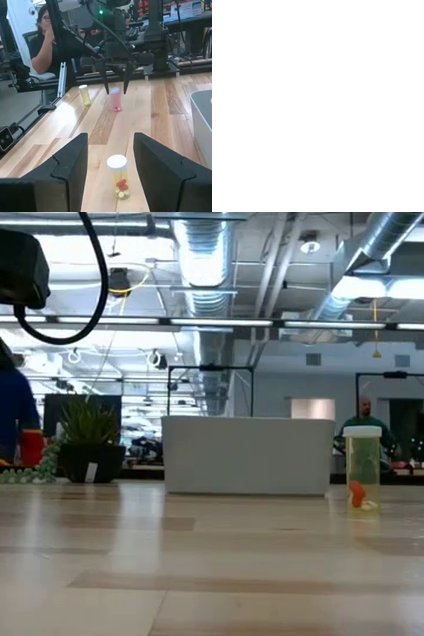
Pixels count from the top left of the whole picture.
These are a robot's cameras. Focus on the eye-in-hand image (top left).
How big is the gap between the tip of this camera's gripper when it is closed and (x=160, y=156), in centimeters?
3.8

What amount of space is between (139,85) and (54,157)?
63.0cm

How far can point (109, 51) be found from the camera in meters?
0.446

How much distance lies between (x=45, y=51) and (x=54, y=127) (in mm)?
424

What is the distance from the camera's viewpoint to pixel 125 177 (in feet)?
0.872

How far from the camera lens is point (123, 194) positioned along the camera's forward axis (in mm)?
275

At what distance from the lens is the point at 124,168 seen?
254 mm

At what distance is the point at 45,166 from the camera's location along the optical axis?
0.064 m

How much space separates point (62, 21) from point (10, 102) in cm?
304.3

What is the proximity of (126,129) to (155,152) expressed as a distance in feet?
1.175

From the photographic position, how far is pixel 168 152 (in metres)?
0.080

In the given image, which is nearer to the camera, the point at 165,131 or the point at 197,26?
the point at 165,131

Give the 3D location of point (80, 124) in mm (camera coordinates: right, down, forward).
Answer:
(-66, 48, 495)

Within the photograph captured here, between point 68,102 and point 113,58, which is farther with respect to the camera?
point 68,102

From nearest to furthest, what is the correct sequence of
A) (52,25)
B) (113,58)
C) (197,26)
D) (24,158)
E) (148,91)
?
(24,158), (113,58), (148,91), (52,25), (197,26)

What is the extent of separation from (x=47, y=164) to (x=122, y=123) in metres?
0.399

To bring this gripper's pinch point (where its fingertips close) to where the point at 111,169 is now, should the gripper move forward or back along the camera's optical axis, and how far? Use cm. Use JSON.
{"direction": "forward", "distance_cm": 14.2}

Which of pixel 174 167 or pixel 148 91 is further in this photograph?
pixel 148 91

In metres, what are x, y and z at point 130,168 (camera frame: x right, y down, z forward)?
(0.041, 0.106, 0.324)

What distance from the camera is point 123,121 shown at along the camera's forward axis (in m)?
0.474

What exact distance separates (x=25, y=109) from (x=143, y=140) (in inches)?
121.40

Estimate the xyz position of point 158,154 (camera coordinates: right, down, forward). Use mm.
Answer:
(21, 19, 78)

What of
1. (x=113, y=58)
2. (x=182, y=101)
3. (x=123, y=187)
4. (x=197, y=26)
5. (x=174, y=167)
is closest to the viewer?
(x=174, y=167)

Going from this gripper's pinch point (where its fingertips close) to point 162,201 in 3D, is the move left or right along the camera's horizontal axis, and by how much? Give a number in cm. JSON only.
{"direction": "right", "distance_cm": 1.9}

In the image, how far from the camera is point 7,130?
43.5 cm

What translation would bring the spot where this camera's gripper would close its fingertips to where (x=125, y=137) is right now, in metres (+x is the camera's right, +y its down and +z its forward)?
(0.038, 0.048, 0.298)

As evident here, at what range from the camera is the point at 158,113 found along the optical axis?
0.476 meters
